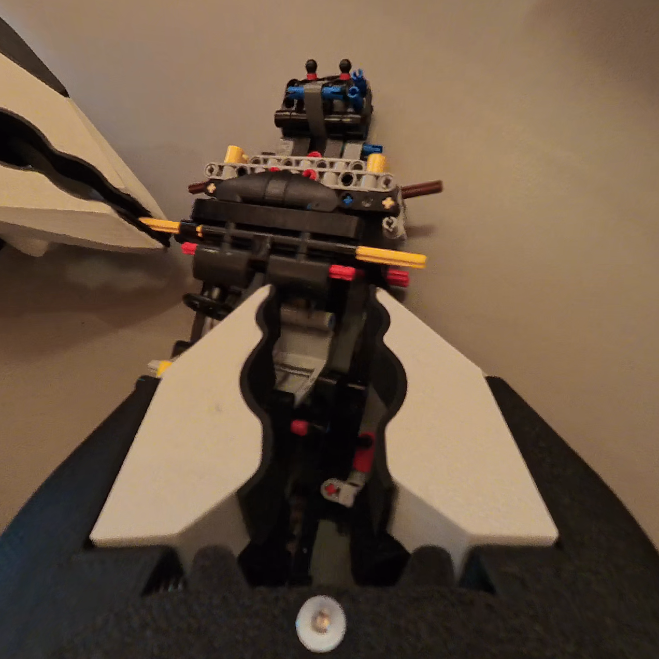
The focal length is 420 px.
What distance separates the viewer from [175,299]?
209mm

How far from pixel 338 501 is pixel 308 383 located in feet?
0.157

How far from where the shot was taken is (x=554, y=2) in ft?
0.604

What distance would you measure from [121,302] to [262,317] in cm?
13.5

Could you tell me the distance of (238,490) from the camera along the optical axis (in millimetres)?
69

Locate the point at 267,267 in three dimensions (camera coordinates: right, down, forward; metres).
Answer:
(-0.023, -0.023, 0.155)

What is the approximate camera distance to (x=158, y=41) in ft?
0.768

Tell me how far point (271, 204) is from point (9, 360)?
18.0cm

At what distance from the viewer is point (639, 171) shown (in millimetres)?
167

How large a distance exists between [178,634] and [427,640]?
0.029 m

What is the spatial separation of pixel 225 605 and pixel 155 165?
0.738ft

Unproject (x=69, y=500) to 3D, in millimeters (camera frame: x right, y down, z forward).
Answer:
(-42, 28, 67)

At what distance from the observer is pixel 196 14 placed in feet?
0.756

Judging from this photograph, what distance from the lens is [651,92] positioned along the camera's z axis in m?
0.169

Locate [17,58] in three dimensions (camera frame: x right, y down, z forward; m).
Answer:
(-0.121, -0.105, 0.164)

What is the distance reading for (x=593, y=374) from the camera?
0.160 meters

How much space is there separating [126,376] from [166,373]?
0.436 ft

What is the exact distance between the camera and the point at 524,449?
0.076 metres
